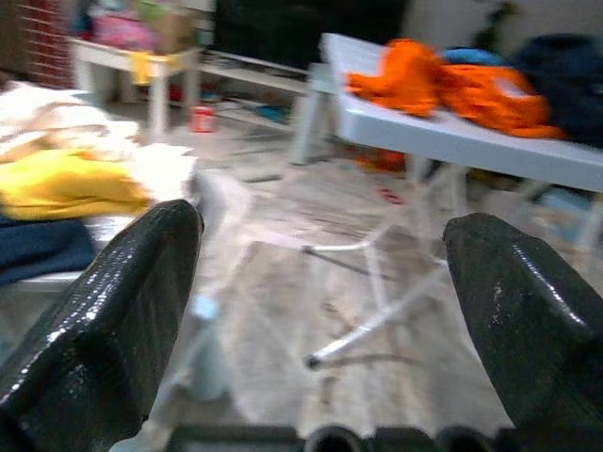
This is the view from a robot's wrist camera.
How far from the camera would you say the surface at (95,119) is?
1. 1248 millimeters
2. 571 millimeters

2. 571 millimeters

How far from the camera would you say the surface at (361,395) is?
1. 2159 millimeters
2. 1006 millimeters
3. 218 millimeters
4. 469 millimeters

2. 1006 millimeters

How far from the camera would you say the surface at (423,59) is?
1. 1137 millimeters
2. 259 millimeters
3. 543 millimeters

3. 543 millimeters

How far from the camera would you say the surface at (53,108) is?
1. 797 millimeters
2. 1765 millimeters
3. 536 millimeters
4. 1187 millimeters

3. 536 millimeters

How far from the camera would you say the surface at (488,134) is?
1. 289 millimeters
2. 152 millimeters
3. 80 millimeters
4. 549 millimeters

4. 549 millimeters

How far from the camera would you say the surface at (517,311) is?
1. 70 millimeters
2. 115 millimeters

1. 70 millimeters

